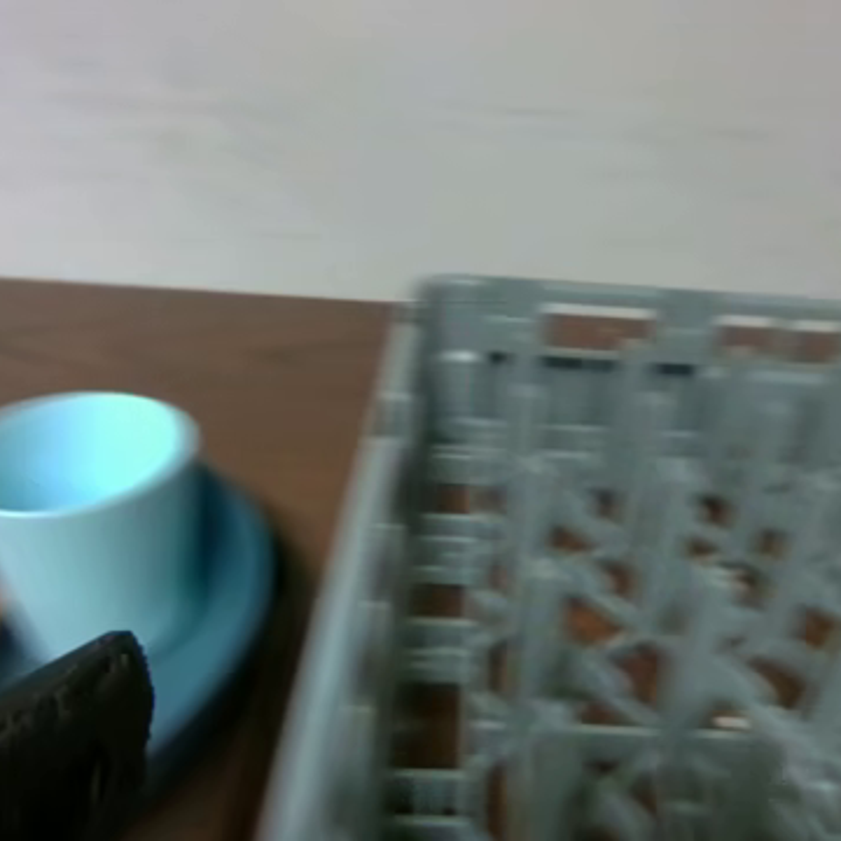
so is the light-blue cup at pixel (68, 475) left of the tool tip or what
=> yes
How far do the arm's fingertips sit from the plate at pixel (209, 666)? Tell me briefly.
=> Estimated at 0.21 m.
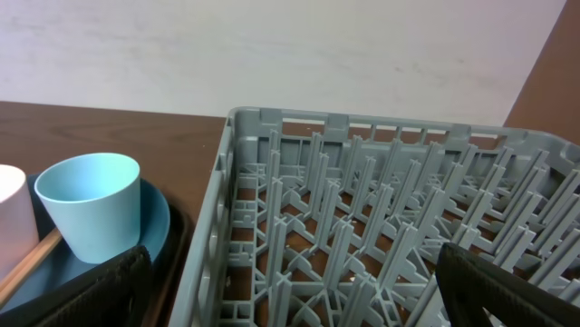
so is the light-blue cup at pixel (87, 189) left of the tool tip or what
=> yes
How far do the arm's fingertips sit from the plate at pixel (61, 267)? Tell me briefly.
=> Estimated at 0.27 m.
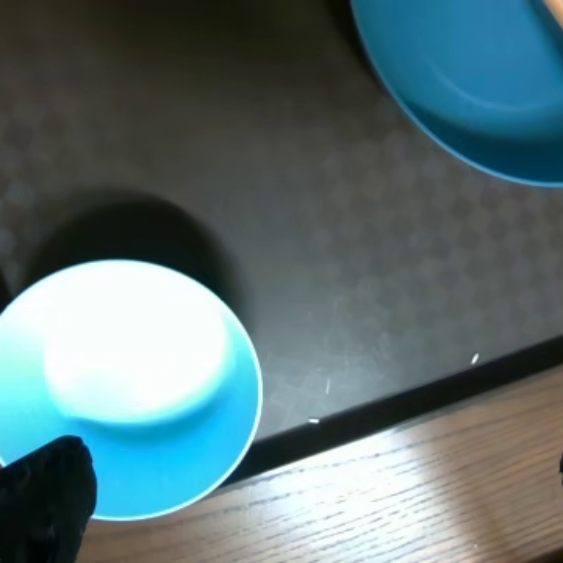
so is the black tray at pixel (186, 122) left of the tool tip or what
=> yes
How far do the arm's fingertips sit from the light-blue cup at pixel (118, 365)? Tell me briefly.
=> Estimated at 0.20 m.
